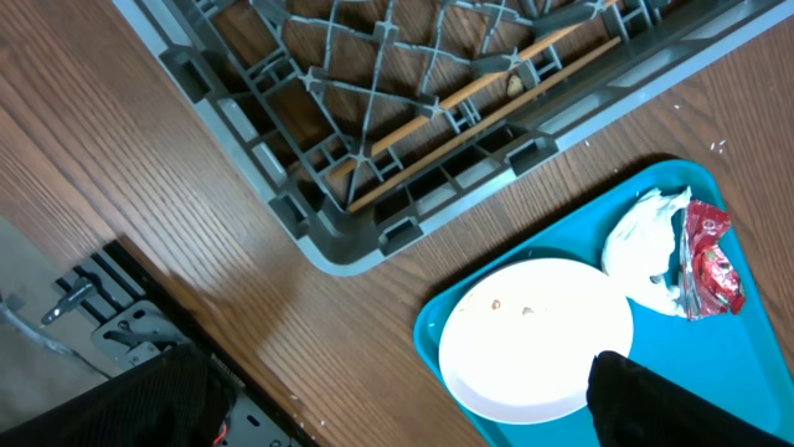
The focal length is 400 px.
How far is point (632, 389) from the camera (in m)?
0.079
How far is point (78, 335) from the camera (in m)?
0.374
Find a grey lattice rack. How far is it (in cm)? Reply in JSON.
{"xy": [676, 41], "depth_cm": 26.0}
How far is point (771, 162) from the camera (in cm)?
35.9
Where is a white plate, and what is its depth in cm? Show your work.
Pixel: (541, 316)
Opposite edges: (472, 410), (594, 269)
Size in pixels = sqrt((594 - 472)**2 + (410 - 269)**2) = 186 px
Actual size ~ 18.4 cm
Depth = focal length * actual size / size in pixels = 400 * 18.4 / 186 = 39.6 cm
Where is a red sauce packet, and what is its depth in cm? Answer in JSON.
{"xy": [712, 291], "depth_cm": 37.8}
